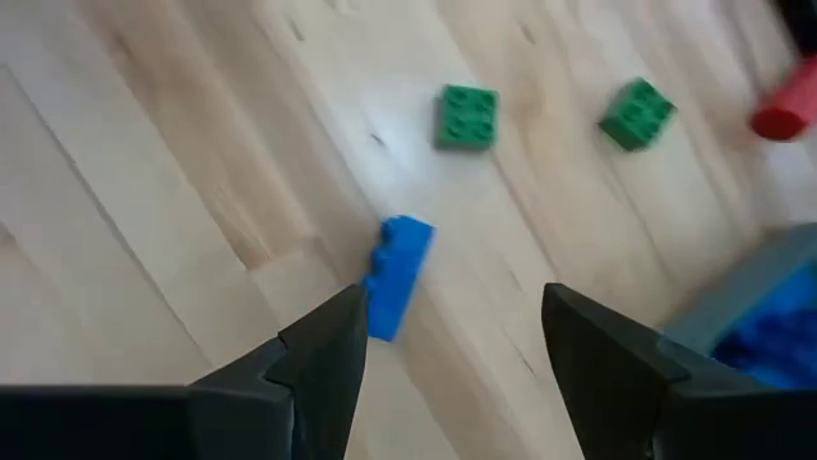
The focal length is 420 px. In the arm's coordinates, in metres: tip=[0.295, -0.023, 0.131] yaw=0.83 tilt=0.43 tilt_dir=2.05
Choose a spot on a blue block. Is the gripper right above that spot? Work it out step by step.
Blue block: pixel (406, 235)
Where the gripper would land: (401, 277)
Gap right in the picture ~ 0.003 m
Gap up in the picture ~ 0.022 m
Picture right, in the arm's axes = (cos(yaw), sin(yaw)) = (cos(0.83), sin(0.83)) = (0.675, 0.738)
Picture up, in the arm's axes = (-sin(yaw), cos(yaw)) = (-0.738, 0.675)
Move = gap right * picture right + gap up * picture up = 0.003 * (0.675, 0.738) + 0.022 * (-0.738, 0.675) = (-0.014, 0.017) m
New position = tip + move = (0.295, -0.023) + (-0.014, 0.017) = (0.281, -0.006) m
Distance to move = sqrt((-0.014)**2 + 0.017**2) = 0.022 m
Lined up (within 0.02 m)? 0.022 >= 0.02, so no
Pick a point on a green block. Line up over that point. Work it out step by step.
Green block: pixel (640, 113)
Where the gripper would land: (401, 277)
Gap right in the picture ~ 0.150 m
Gap up in the picture ~ 0.099 m
Picture right, in the arm's axes = (cos(yaw), sin(yaw)) = (cos(0.83), sin(0.83)) = (0.675, 0.738)
Picture up, in the arm's axes = (-sin(yaw), cos(yaw)) = (-0.738, 0.675)
Move = gap right * picture right + gap up * picture up = 0.150 * (0.675, 0.738) + 0.099 * (-0.738, 0.675) = (0.028, 0.178) m
New position = tip + move = (0.295, -0.023) + (0.028, 0.178) = (0.323, 0.155) m
Distance to move = sqrt(0.028**2 + 0.178**2) = 0.180 m
Lined up before moving (within 0.02 m)? 0.180 >= 0.02, so no
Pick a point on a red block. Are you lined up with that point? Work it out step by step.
Red block: pixel (784, 116)
Where the gripper would land: (401, 277)
Gap right in the picture ~ 0.258 m
Gap up in the picture ~ 0.103 m
Picture right, in the arm's axes = (cos(yaw), sin(yaw)) = (cos(0.83), sin(0.83)) = (0.675, 0.738)
Picture up, in the arm's axes = (-sin(yaw), cos(yaw)) = (-0.738, 0.675)
Move = gap right * picture right + gap up * picture up = 0.258 * (0.675, 0.738) + 0.103 * (-0.738, 0.675) = (0.098, 0.260) m
New position = tip + move = (0.295, -0.023) + (0.098, 0.260) = (0.393, 0.237) m
Distance to move = sqrt(0.098**2 + 0.260**2) = 0.278 m
Lined up (within 0.02 m)? 0.278 >= 0.02, so no
